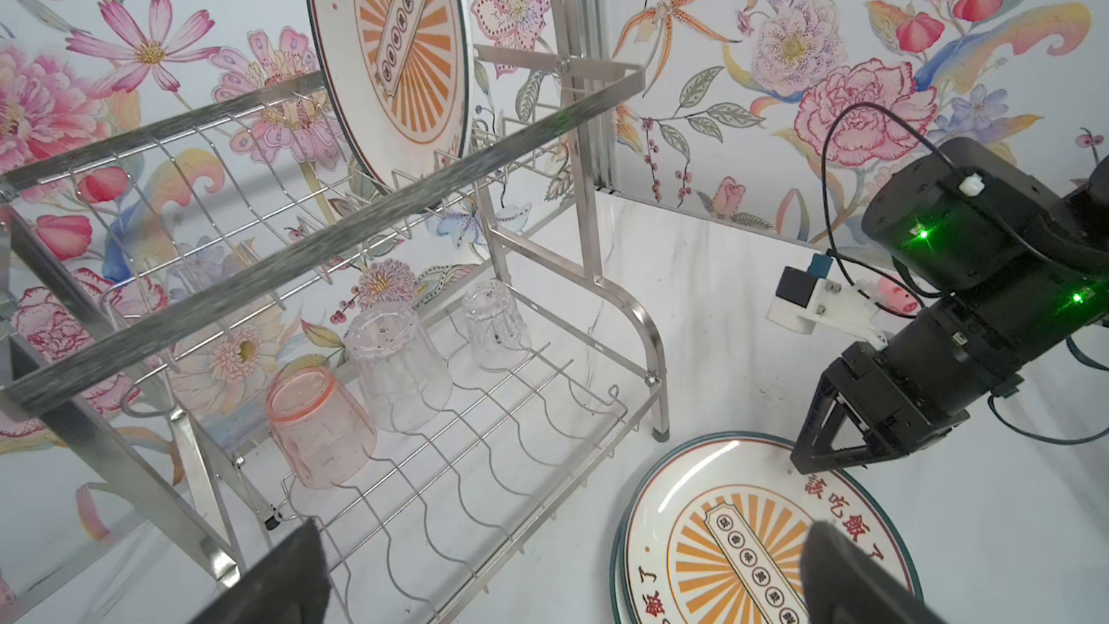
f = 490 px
Splitting the image down the middle and listing items per half, on which half's list, right or left, does the pink tumbler not appear? Return JSON. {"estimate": "right"}
With pixel x increasing to the right, is the image centre's x minus the pink tumbler's x-coordinate negative or positive? Return JSON. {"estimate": "positive"}
